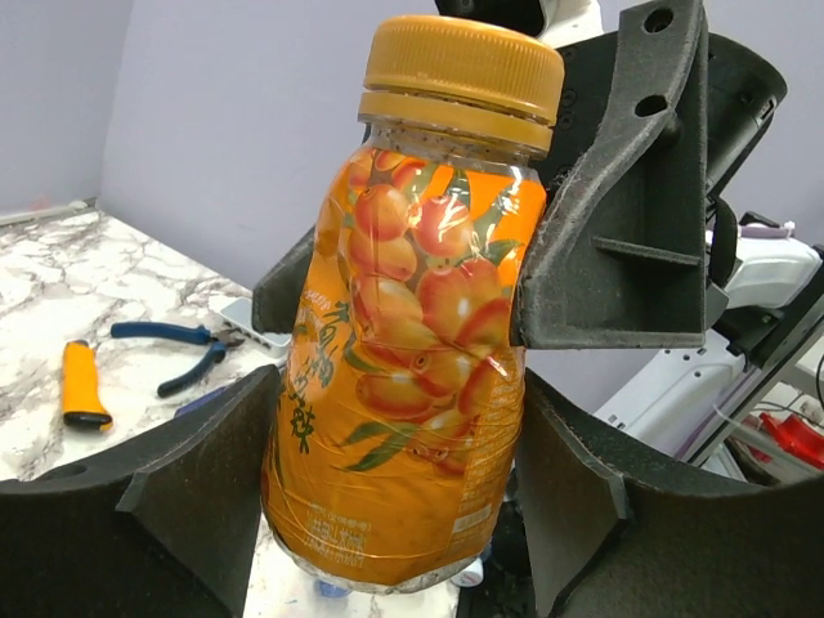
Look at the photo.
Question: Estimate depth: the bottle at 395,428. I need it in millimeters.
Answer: 96 mm from the camera.

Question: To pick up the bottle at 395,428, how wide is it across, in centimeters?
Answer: Best guess: 4.2 cm.

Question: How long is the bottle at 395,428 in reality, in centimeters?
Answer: Looks like 11.2 cm.

